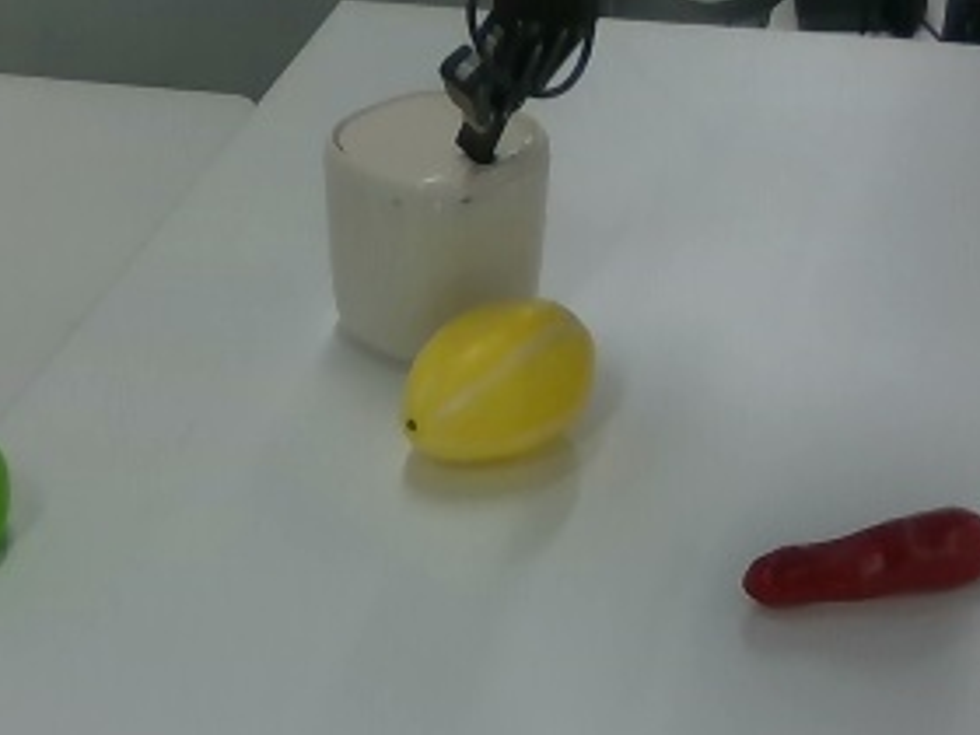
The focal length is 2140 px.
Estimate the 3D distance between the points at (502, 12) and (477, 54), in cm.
2.8
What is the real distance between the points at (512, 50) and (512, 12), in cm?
2.8
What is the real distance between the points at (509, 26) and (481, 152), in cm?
11.9
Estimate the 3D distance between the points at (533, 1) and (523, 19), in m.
0.014
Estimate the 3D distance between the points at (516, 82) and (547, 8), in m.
0.069
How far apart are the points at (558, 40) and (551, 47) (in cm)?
0.7
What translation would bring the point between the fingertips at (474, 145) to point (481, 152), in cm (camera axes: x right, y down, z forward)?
0.3, 0.6, -1.0
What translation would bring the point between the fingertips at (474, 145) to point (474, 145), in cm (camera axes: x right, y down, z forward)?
-0.2, 0.4, -1.8
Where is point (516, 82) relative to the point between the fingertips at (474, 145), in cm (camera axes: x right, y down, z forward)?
1.6, -2.3, -7.2
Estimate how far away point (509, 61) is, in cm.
124.9
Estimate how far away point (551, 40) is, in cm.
126.6
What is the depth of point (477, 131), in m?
1.315
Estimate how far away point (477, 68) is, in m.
1.239
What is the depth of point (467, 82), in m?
1.236
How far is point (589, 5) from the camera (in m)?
1.208
